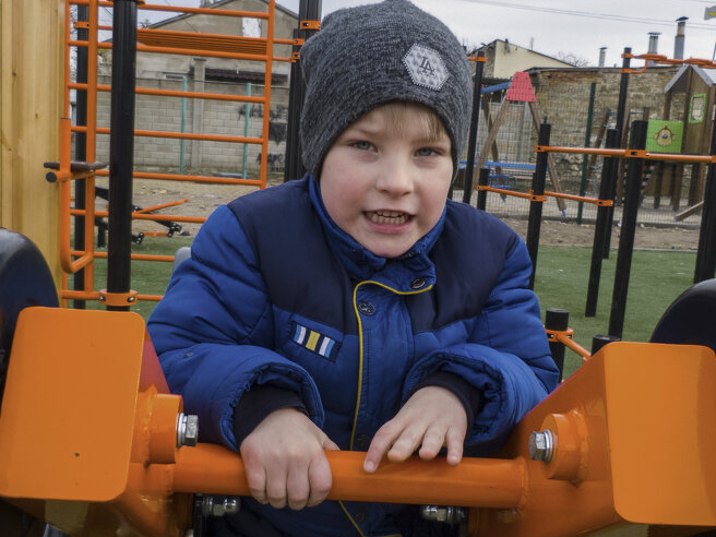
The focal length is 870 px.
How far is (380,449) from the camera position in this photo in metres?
0.87

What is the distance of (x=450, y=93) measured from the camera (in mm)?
1203

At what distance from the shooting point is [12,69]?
12.7 ft

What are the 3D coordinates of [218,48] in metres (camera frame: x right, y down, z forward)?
(-0.91, -1.44, 5.85)

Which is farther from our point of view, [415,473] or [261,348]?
[261,348]

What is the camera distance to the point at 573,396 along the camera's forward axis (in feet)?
2.77

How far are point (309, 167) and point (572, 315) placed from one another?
4645 mm

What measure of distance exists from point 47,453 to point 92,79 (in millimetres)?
3965

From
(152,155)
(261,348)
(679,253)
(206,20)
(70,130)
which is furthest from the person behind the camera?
(206,20)

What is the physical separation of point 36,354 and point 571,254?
27.5 feet

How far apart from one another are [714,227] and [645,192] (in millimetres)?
12344

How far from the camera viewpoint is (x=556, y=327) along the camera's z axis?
133 inches

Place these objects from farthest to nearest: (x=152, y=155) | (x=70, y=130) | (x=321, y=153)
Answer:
(x=152, y=155)
(x=70, y=130)
(x=321, y=153)

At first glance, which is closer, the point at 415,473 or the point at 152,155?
the point at 415,473

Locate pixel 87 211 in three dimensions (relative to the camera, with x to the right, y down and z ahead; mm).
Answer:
(-1637, -344, 5340)

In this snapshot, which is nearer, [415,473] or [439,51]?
[415,473]

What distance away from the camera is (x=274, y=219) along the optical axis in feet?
4.11

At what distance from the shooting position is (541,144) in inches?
206

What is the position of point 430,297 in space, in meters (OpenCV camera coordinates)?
(0.10, 0.04, 1.24)

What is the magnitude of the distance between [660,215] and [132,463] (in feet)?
47.4

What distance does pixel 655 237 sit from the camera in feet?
35.7

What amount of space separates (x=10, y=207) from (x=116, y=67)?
0.80 m

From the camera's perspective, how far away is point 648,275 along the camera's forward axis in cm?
760
